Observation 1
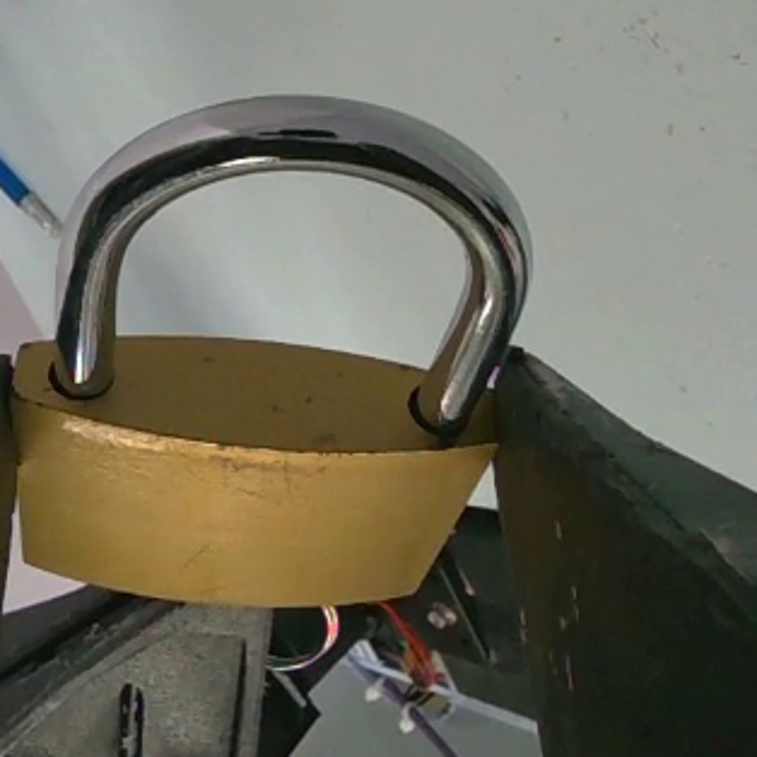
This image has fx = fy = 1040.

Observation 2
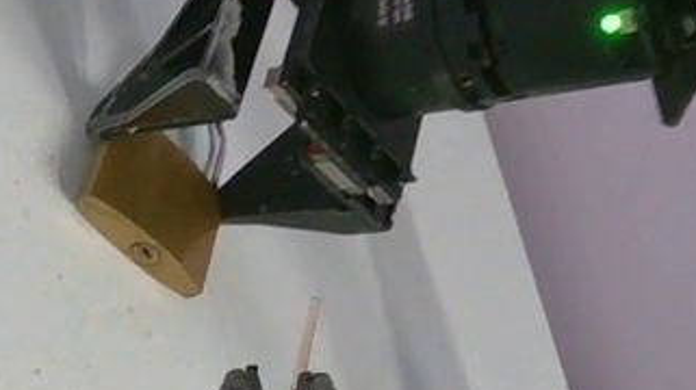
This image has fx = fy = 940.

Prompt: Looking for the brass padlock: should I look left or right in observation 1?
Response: left

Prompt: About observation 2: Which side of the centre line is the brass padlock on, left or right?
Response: left

